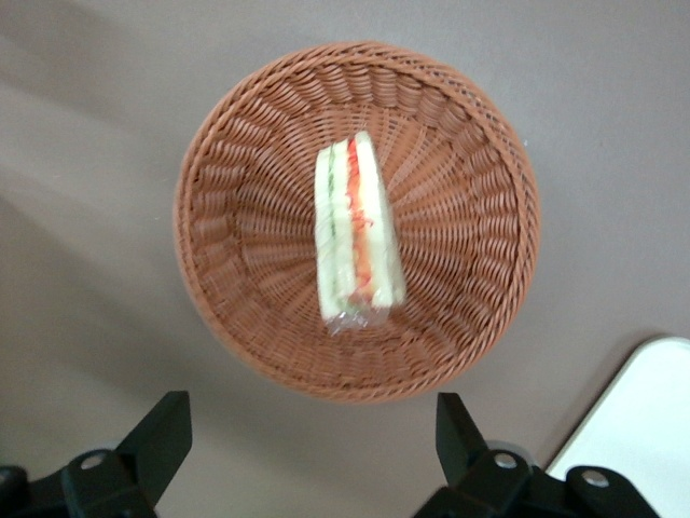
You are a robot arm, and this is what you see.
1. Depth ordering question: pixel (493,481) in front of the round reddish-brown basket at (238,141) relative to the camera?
yes
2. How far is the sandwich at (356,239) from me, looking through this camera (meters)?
0.282 meters
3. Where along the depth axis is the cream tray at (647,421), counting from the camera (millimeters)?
412 millimeters
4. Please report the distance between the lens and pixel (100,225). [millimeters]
408 millimeters
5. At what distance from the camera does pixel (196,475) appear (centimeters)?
48.4 centimeters
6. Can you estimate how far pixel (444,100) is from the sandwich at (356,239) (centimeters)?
12.4 centimeters
